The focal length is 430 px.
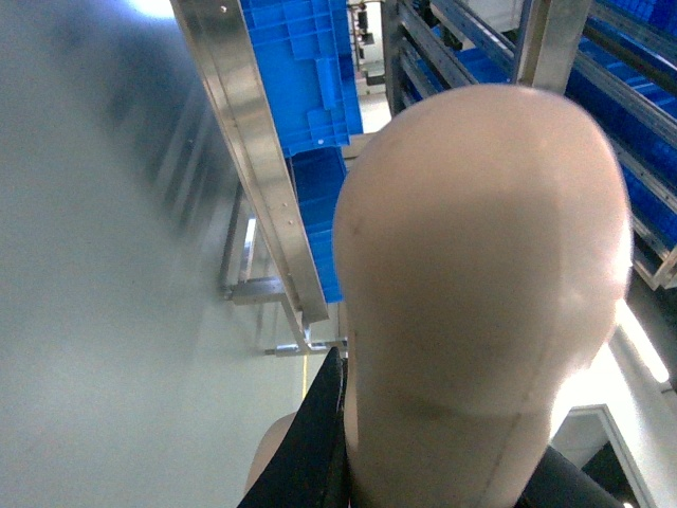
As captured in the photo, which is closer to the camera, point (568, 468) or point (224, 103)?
point (568, 468)

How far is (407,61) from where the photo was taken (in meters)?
1.526

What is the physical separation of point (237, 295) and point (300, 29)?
0.937m

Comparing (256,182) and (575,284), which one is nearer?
(575,284)

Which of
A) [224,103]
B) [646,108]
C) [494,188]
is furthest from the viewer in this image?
[646,108]

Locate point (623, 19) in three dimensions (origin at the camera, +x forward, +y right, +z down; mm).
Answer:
(1175, 762, -683)

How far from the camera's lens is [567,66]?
2.515ft

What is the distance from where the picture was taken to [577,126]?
2.25 inches

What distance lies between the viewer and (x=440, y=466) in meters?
0.064

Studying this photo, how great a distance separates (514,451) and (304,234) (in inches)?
39.47

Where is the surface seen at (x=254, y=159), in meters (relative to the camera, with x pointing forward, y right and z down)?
(0.858, -0.192, -0.213)

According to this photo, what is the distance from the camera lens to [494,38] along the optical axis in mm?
1036

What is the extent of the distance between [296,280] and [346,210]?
1.133m

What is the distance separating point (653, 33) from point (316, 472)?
1456 mm

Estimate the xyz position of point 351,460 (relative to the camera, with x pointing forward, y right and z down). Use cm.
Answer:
(7.1, 0.0, 3.3)

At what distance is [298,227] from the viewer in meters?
1.025

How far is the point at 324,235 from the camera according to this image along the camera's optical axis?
43.83 inches

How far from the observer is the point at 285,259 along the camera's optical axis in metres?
1.116

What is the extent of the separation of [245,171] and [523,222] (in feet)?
2.869

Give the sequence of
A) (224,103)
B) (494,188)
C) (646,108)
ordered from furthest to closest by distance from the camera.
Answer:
1. (646,108)
2. (224,103)
3. (494,188)

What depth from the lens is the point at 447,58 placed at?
123.6 centimetres

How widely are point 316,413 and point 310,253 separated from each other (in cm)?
103.9

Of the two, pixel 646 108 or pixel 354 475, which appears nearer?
pixel 354 475
